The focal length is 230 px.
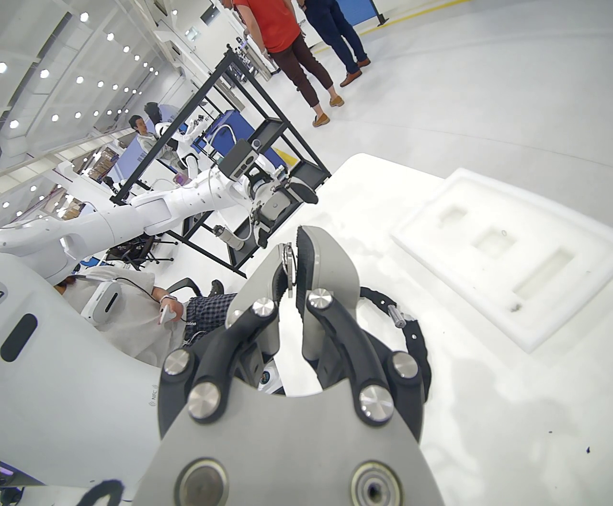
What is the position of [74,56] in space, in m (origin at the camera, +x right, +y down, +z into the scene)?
(-3.793, -3.115, 3.403)

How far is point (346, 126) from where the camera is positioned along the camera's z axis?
2122mm

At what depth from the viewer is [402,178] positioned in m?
0.607

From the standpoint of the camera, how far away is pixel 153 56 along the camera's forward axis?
4.989 meters

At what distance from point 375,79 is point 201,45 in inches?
194.94

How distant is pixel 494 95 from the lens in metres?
1.255

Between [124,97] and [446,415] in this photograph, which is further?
[124,97]

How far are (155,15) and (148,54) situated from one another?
0.825 meters

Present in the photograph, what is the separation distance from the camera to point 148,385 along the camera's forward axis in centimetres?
38.6

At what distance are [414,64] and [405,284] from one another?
2394 millimetres

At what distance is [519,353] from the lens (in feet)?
0.982

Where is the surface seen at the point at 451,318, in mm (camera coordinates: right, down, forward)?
(259, 133, 379)

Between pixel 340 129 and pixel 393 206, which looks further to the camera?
pixel 340 129

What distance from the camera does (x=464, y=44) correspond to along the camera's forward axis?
1.673m

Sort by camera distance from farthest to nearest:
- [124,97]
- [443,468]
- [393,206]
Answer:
[124,97], [393,206], [443,468]

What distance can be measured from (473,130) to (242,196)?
4.607 feet

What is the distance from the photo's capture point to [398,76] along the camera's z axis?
2020 mm

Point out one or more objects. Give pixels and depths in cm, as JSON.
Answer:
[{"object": "small metal key", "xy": [288, 261], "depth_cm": 11.3}]
